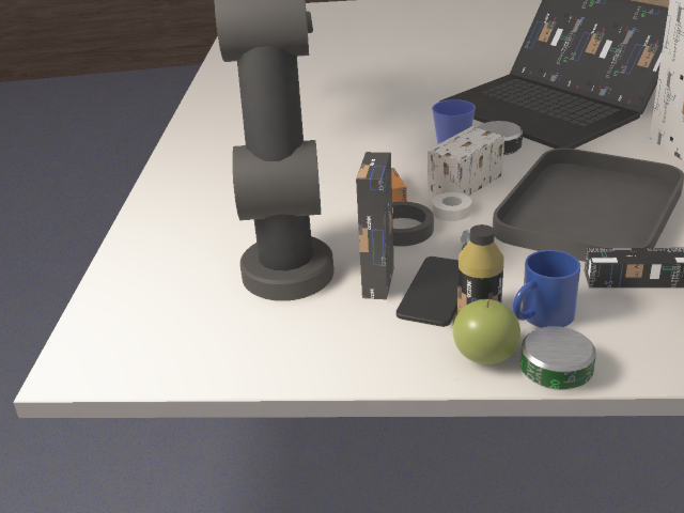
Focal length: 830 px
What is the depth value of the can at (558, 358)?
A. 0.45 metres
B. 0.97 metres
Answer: B. 0.97 metres
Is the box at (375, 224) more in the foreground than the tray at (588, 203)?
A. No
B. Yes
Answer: B. Yes
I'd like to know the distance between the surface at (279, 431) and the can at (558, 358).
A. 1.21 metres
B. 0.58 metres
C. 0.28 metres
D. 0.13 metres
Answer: A. 1.21 metres
